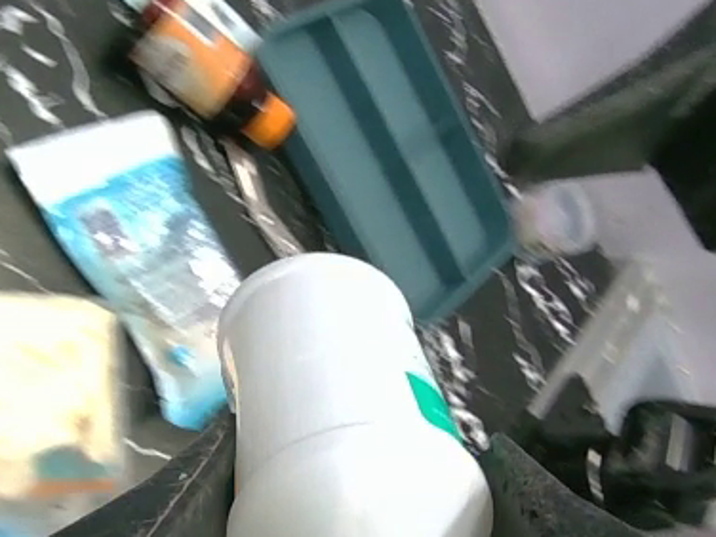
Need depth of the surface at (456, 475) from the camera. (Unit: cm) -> Relative to the camera, the surface at (456, 475) sits at a depth of 11.3 centimeters.
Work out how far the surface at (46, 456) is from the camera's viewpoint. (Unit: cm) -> In this image, the depth of the surface at (46, 456) is roughly 32.8 centimeters.
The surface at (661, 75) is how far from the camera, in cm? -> Along the camera's viewing axis, the surface at (661, 75) is 19.1 centimeters out.
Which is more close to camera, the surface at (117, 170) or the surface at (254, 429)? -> When the surface at (117, 170) and the surface at (254, 429) are compared by distance to the camera, the closer is the surface at (254, 429).
